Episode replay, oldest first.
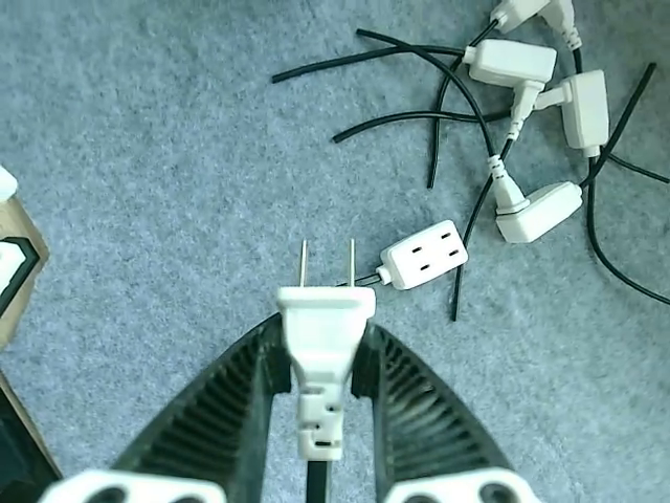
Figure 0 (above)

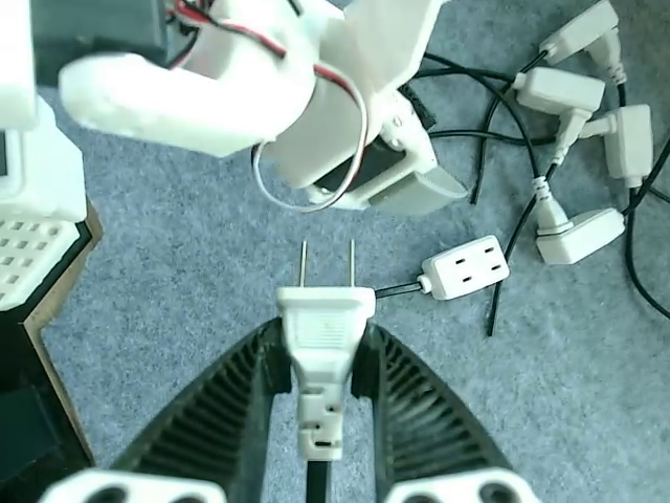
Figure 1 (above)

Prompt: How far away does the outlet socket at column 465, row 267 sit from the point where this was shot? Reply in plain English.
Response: The camera is 28.9 cm from the outlet socket at column 465, row 267.

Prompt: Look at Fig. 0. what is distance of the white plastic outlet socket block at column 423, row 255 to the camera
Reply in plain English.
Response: 28.7 cm.

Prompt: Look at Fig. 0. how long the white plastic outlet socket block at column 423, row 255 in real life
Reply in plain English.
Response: 5.6 cm.

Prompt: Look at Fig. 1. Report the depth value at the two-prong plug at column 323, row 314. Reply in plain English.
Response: The two-prong plug at column 323, row 314 sits about 12.1 cm away.

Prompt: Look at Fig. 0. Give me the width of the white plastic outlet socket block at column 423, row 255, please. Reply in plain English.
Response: roughly 3.0 cm

